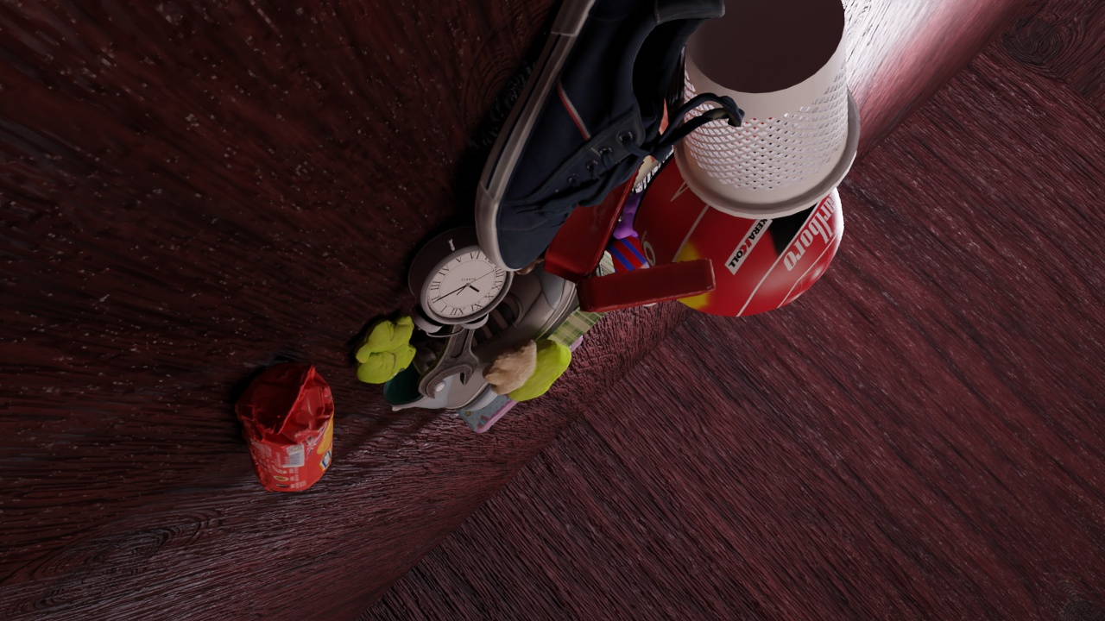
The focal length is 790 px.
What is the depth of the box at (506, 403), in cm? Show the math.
Opposite edges: (462, 419), (582, 342)
Actual size across the line of sight ≈ 20.9 cm
Apparent size = √((582 - 462)² + (419 - 342)²) = 143 px
Distance from the camera = focal length · actual size / apparent size = 790 · 20.9 / 143 = 115.5 cm
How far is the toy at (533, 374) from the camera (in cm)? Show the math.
Opposite edges: (489, 384), (571, 350)
Actual size across the line of sight ≈ 10.0 cm
Apparent size = √((571 - 489)² + (384 - 350)²) = 89 px
Distance from the camera = focal length · actual size / apparent size = 790 · 10.0 / 89 = 88.8 cm
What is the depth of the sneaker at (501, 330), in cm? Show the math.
Opposite edges: (392, 410), (575, 286)
Actual size across the line of sight ≈ 25.1 cm
Apparent size = √((575 - 392)² + (410 - 286)²) = 221 px
Distance from the camera = focal length · actual size / apparent size = 790 · 25.1 / 221 = 89.7 cm
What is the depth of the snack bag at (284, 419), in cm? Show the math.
Opposite edges: (285, 362), (286, 492)
Actual size across the line of sight ≈ 11.8 cm
Apparent size = √((286 - 285)² + (492 - 362)²) = 130 px
Distance from the camera = focal length · actual size / apparent size = 790 · 11.8 / 130 = 71.7 cm
